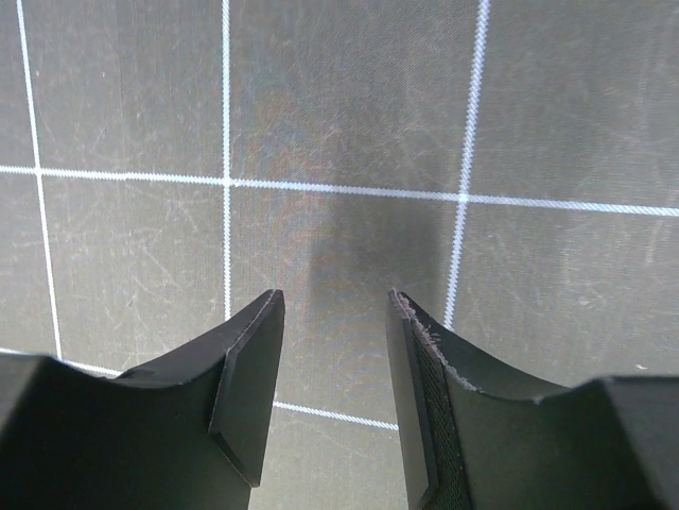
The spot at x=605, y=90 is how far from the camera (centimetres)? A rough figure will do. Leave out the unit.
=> 15
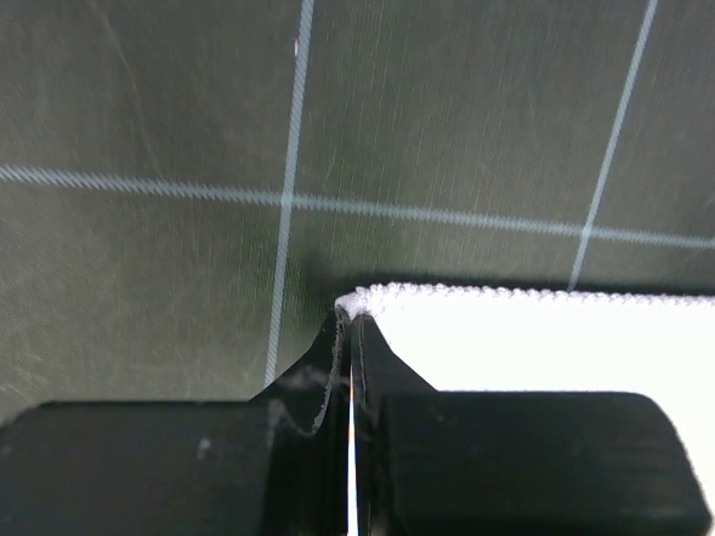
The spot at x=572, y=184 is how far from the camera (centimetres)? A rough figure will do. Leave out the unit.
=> 16
